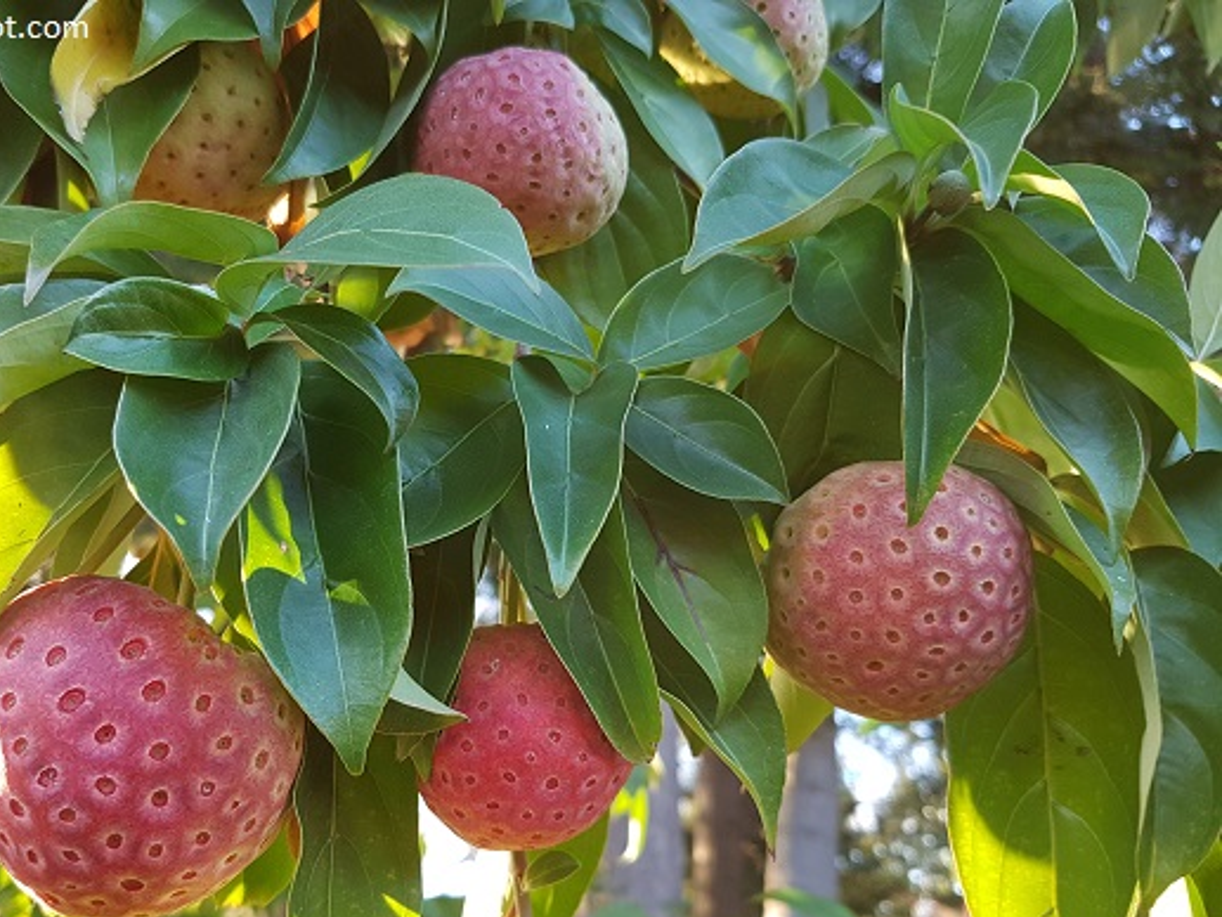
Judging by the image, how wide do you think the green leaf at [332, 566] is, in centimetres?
1.7 cm or so.

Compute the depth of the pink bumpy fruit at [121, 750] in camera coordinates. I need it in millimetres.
Roughly 251 mm from the viewpoint.

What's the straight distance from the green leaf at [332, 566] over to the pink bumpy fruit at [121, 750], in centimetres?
Around 3.0 cm, point to point.

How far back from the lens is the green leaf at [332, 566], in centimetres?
Depth: 25.1 cm.

